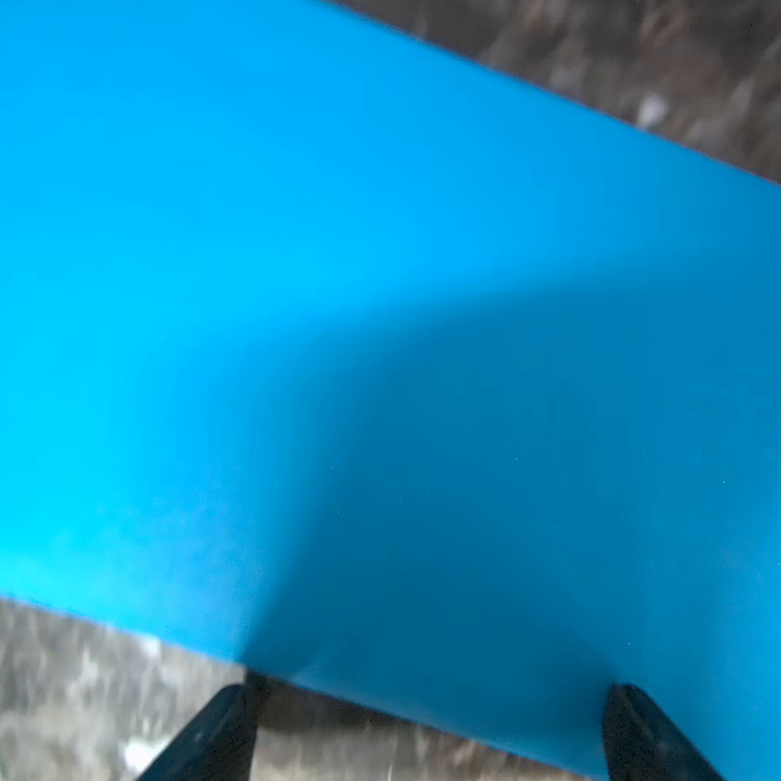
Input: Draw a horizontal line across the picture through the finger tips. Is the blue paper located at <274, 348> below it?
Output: No.
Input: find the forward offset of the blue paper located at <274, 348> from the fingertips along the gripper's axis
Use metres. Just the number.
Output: 0.018
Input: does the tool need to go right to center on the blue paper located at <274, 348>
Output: No.
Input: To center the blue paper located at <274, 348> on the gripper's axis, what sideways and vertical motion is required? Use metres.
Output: left by 0.026, up by 0.061
